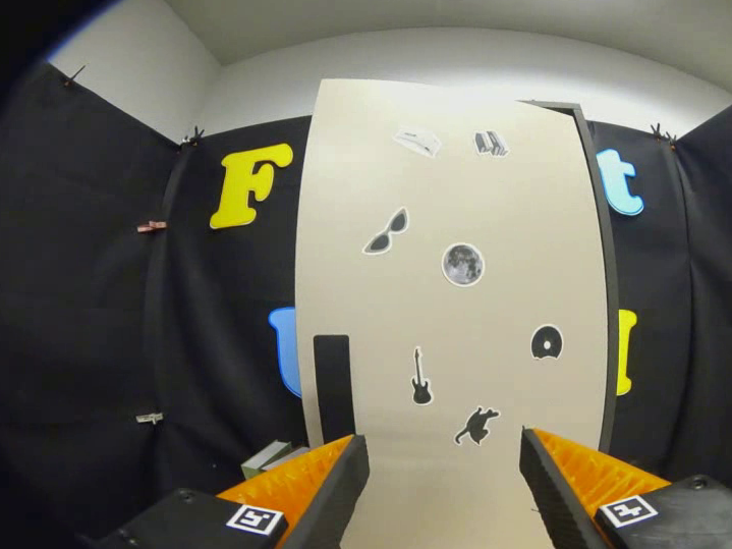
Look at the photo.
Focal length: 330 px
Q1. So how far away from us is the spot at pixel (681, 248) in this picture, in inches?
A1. 26.7 inches

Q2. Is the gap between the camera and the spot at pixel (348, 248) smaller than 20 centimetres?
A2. no

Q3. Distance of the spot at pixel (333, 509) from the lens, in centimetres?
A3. 9.2 centimetres

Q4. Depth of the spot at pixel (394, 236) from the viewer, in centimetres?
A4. 28.4 centimetres

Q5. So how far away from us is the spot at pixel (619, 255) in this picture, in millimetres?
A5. 724 millimetres

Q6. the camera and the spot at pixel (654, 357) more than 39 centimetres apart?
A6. yes

